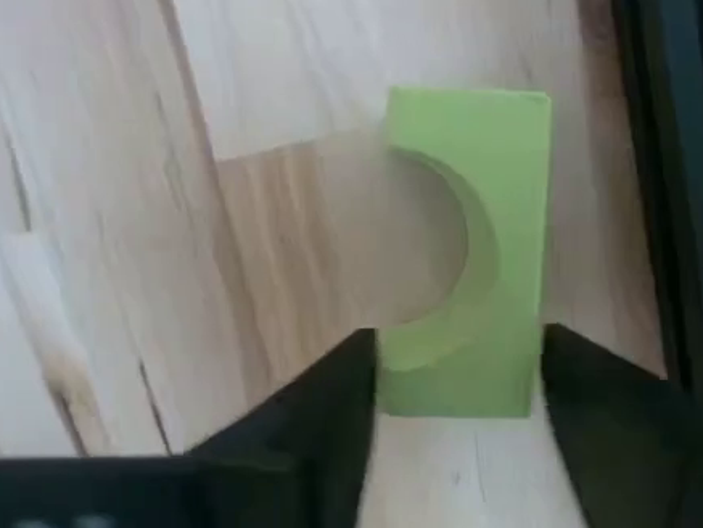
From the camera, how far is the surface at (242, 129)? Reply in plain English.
The photo places the surface at (242, 129) at a depth of 11.9 centimetres.
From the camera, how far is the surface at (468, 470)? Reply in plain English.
The photo places the surface at (468, 470) at a depth of 12.7 centimetres.
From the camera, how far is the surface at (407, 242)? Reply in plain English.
The photo places the surface at (407, 242) at a depth of 12.0 centimetres.
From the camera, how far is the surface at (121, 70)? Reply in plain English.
The photo places the surface at (121, 70) at a depth of 11.9 centimetres.
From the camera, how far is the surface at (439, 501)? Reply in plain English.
The photo places the surface at (439, 501) at a depth of 12.9 centimetres.
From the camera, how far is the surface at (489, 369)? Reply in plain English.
The photo places the surface at (489, 369) at a depth of 9.8 centimetres.
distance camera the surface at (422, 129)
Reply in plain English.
The camera's distance to the surface at (422, 129) comes out to 9.6 centimetres.
